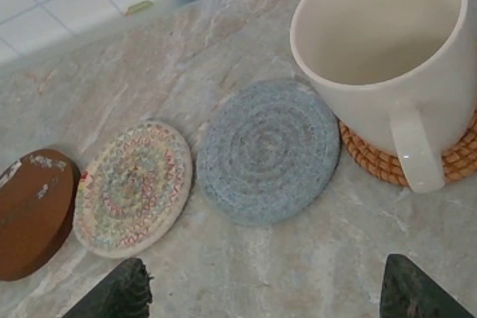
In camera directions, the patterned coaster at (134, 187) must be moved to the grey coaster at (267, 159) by 9.8 cm to the right, 2.6 cm up and 4.1 cm back.
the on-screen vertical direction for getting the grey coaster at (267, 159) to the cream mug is up
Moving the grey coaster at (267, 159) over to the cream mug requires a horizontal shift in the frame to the right.
